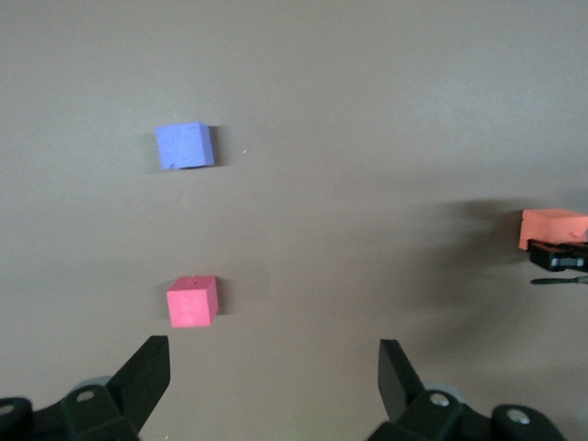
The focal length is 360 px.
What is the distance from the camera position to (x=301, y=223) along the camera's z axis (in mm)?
572

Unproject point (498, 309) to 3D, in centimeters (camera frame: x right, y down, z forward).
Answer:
(34.4, 14.5, 60.4)

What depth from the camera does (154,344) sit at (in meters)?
0.141

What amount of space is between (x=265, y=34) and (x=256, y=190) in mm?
229

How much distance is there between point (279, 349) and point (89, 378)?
1.109ft

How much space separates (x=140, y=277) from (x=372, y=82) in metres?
0.482

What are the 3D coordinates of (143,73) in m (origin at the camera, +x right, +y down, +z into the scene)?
(-0.227, -0.223, 0.525)

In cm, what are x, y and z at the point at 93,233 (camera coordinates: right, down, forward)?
(-32.8, 1.5, 56.9)

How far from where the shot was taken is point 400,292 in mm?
596

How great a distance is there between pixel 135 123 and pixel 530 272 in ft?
2.235

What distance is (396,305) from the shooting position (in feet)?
1.969

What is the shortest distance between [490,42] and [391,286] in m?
0.401

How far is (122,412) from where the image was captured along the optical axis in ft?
0.368

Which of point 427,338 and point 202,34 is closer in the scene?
point 202,34

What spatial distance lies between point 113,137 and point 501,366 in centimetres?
75.2

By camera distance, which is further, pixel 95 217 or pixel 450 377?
pixel 450 377

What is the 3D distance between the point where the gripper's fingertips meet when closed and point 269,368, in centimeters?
49.4

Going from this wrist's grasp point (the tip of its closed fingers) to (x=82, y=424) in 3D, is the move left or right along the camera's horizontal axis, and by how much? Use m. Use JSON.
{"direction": "left", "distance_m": 0.044}

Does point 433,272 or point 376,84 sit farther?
point 433,272

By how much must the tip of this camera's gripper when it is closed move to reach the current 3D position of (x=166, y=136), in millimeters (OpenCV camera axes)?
(-167, -182, 319)

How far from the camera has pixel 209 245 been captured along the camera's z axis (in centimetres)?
57.6

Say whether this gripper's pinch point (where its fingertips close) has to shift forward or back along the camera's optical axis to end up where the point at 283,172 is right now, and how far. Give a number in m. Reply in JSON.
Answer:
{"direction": "forward", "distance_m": 0.391}

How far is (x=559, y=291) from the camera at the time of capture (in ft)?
1.968

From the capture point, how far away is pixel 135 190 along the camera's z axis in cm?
55.7

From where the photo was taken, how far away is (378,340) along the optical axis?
0.611 m
